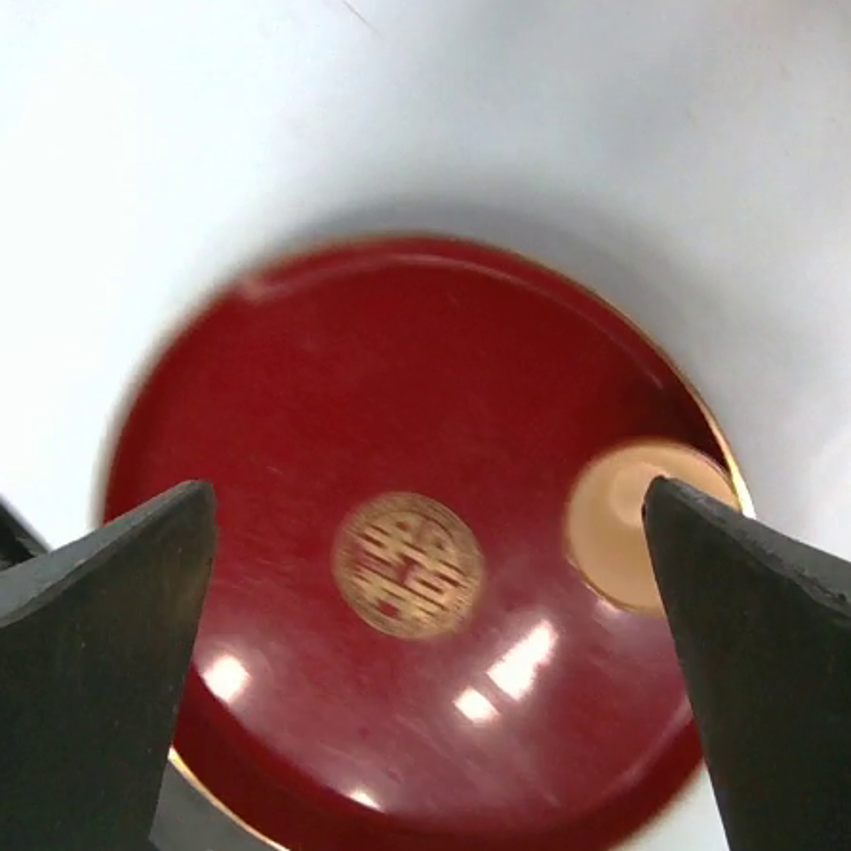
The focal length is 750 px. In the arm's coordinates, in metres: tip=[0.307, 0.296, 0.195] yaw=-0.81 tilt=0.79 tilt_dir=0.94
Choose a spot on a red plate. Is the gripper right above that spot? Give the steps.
Red plate: pixel (415, 690)
Going straight down, the gripper lands at: (497, 391)
Error right in the image: about -0.038 m
Error up in the image: about -0.142 m
Image right, in the arm's axes = (cos(yaw), sin(yaw)) = (cos(-0.81), sin(-0.81)) = (0.689, -0.724)
Image up, in the arm's axes = (-sin(yaw), cos(yaw)) = (0.724, 0.689)
Move = error right * image right + error up * image up = -0.038 * (0.689, -0.724) + (-0.142) * (0.724, 0.689) = (-0.129, -0.070) m
Goal = tip + move = (0.307, 0.296) + (-0.129, -0.070) = (0.178, 0.226) m
Distance to move = sqrt((-0.129)^2 + (-0.070)^2) = 0.147 m
Lined up (within 0.02 m)? 0.147 >= 0.02, so no
